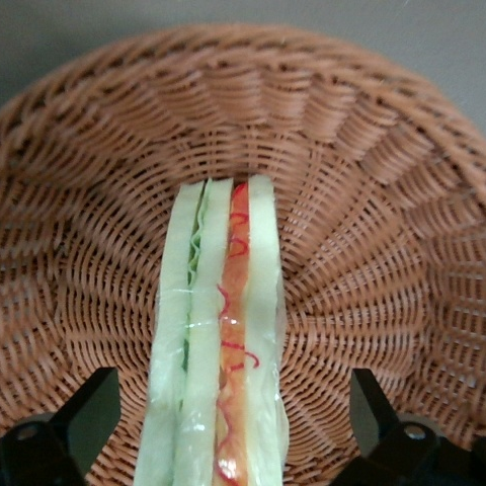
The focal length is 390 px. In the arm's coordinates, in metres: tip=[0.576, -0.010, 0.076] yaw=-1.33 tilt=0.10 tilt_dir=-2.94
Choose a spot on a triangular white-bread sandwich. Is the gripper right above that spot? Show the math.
Triangular white-bread sandwich: pixel (215, 345)
Going straight down, the gripper lands at: (237, 374)
Offset right in the image ≈ -0.007 m
Offset up in the image ≈ 0.019 m
Image right, in the arm's axes = (cos(yaw), sin(yaw)) = (cos(-1.33), sin(-1.33)) = (0.238, -0.971)
Image up, in the arm's axes = (-sin(yaw), cos(yaw)) = (0.971, 0.238)
Move = offset right × image right + offset up × image up = -0.007 × (0.238, -0.971) + 0.019 × (0.971, 0.238) = (0.017, 0.011) m
Goal = tip + move = (0.576, -0.010) + (0.017, 0.011) = (0.593, 0.001) m
Distance to move = √(0.017² + 0.011²) = 0.02025 m
Lined up (within 0.02 m)? 0.02025 ≥ 0.02, so no
